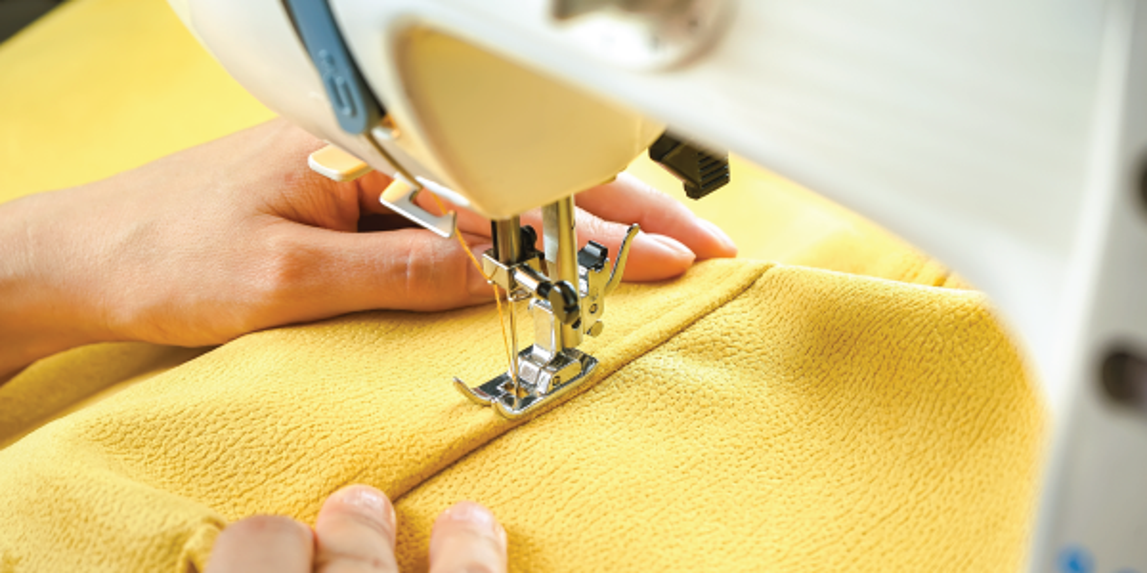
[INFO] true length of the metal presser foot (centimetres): 5.3
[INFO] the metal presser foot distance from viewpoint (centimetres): 34.7
